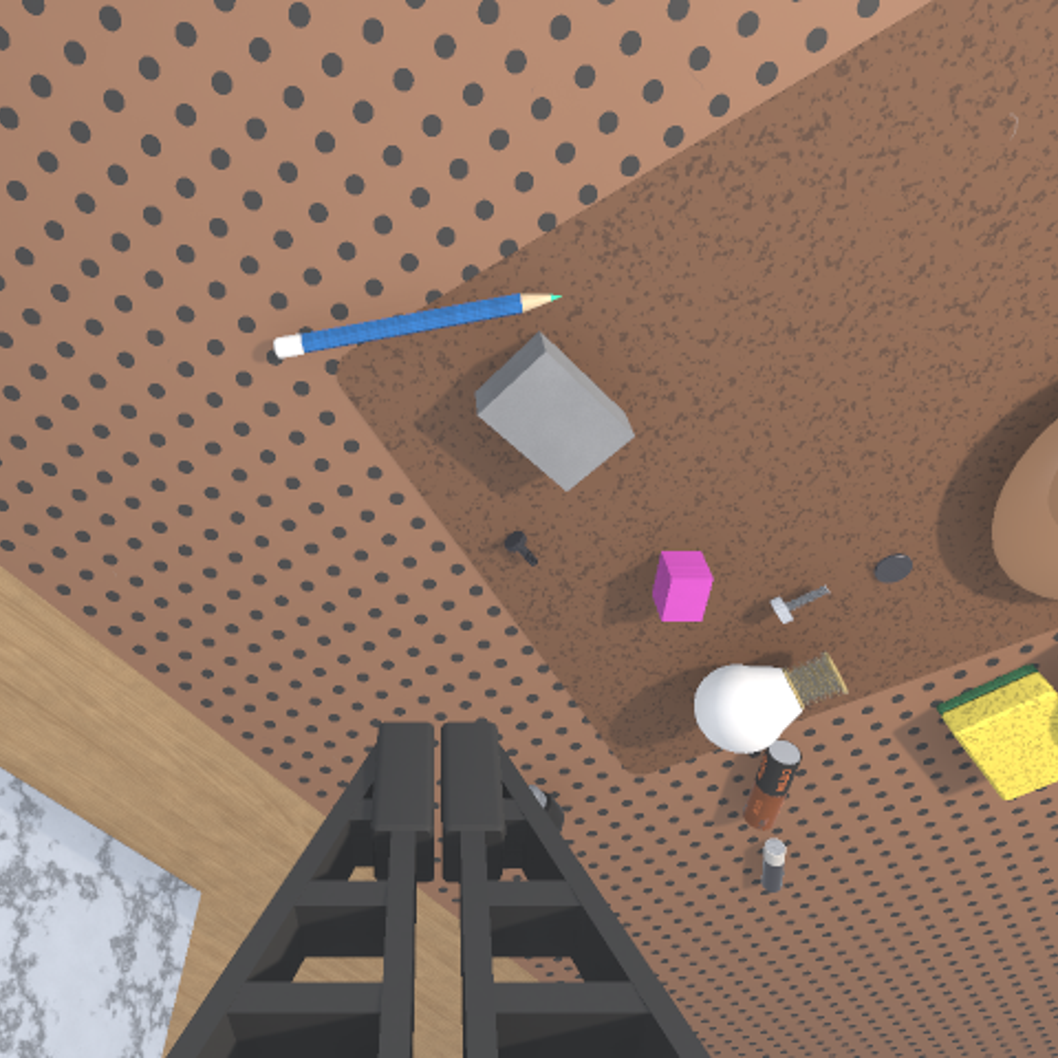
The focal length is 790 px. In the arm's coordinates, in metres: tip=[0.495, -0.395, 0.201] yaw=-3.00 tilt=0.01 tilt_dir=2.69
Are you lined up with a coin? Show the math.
Coin: at (893, 567)
Spot straight below the gripper: (431, 241)
Offset right in the picture: about 0.249 m
Offset up in the picture: about -0.174 m
Picture right, in the arm's axes = (cos(yaw), sin(yaw)) = (cos(-3.00), sin(-3.00)) = (-0.990, -0.141)
Picture up, in the arm's axes = (-sin(yaw), cos(yaw)) = (0.141, -0.990)
Move = offset right * picture right + offset up * picture up = 0.249 * (-0.990, -0.141) + (-0.174) * (0.141, -0.990) = (-0.271, 0.137) m
Target = tip + move = (0.495, -0.395) + (-0.271, 0.137) = (0.224, -0.258) m
Distance to move = sqrt((-0.271)^2 + 0.137^2) = 0.304 m
Lined up (within 0.02 m)? 0.304 >= 0.02, so no
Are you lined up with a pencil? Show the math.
Pencil: at (408, 325)
Spot straight below the gripper: (431, 241)
Offset right in the picture: about -0.011 m
Offset up in the picture: about -0.033 m
Picture right, in the arm's axes = (cos(yaw), sin(yaw)) = (cos(-3.00), sin(-3.00)) = (-0.990, -0.141)
Picture up, in the arm's axes = (-sin(yaw), cos(yaw)) = (0.141, -0.990)
Move = offset right * picture right + offset up * picture up = -0.011 * (-0.990, -0.141) + (-0.033) * (0.141, -0.990) = (0.006, 0.034) m
Target = tip + move = (0.495, -0.395) + (0.006, 0.034) = (0.501, -0.361) m
Distance to move = sqrt(0.006^2 + 0.034^2) = 0.035 m
Lined up (within 0.02 m)? 0.035 >= 0.02, so no
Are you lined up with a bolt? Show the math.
Bolt: at (519, 545)
Spot straight below the gripper: (431, 241)
Offset right in the picture: about 0.043 m
Offset up in the picture: about -0.150 m
Picture right, in the arm's axes = (cos(yaw), sin(yaw)) = (cos(-3.00), sin(-3.00)) = (-0.990, -0.141)
Picture up, in the arm's axes = (-sin(yaw), cos(yaw)) = (0.141, -0.990)
Move = offset right * picture right + offset up * picture up = 0.043 * (-0.990, -0.141) + (-0.150) * (0.141, -0.990) = (-0.064, 0.142) m
Target = tip + move = (0.495, -0.395) + (-0.064, 0.142) = (0.431, -0.253) m
Distance to move = sqrt((-0.064)^2 + 0.142^2) = 0.156 m
Lined up (within 0.02 m)? 0.156 >= 0.02, so no
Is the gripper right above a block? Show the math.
Block: at (552, 413)
Spot straight below the gripper: (431, 241)
Offset right in the picture: about 0.052 m
Offset up in the picture: about -0.068 m
Picture right, in the arm's axes = (cos(yaw), sin(yaw)) = (cos(-3.00), sin(-3.00)) = (-0.990, -0.141)
Picture up, in the arm's axes = (-sin(yaw), cos(yaw)) = (0.141, -0.990)
Move = offset right * picture right + offset up * picture up = 0.052 * (-0.990, -0.141) + (-0.068) * (0.141, -0.990) = (-0.061, 0.060) m
Target = tip + move = (0.495, -0.395) + (-0.061, 0.060) = (0.434, -0.335) m
Distance to move = sqrt((-0.061)^2 + 0.060^2) = 0.086 m
Lined up (within 0.02 m)? 0.086 >= 0.02, so no
